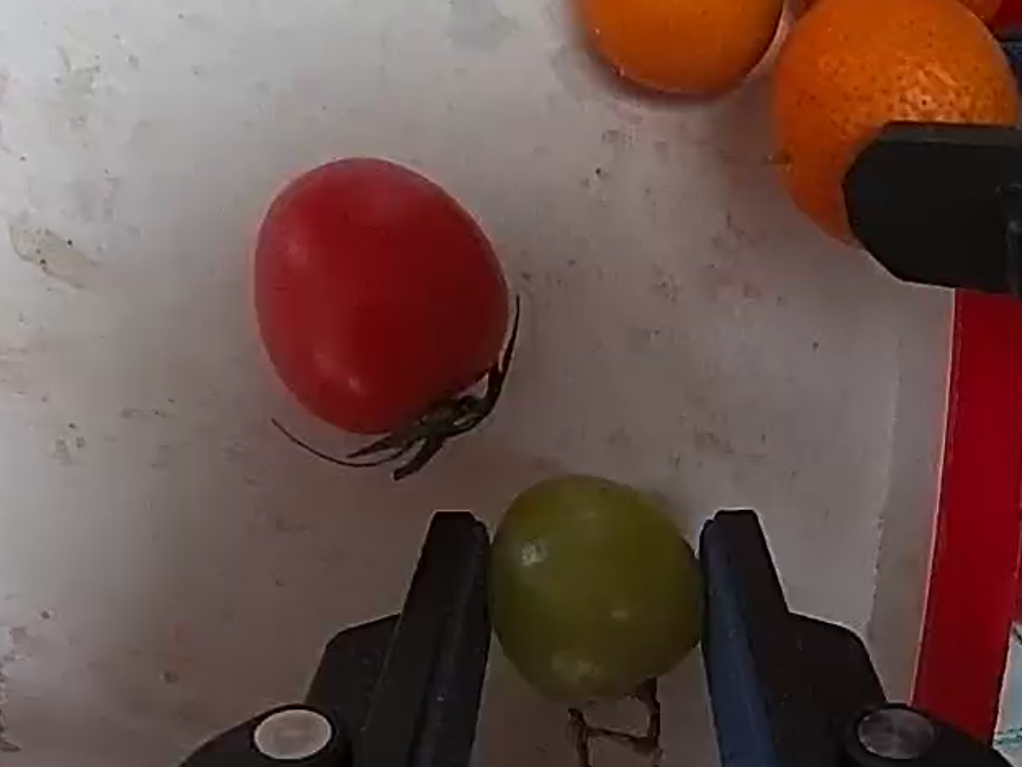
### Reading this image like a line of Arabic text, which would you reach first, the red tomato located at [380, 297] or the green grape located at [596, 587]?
the green grape

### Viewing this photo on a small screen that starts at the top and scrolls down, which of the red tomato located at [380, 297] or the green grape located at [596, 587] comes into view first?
the red tomato

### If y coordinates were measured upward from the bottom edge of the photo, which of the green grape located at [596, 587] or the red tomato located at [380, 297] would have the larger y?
the red tomato

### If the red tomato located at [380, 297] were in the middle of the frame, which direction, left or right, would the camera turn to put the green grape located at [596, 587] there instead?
right

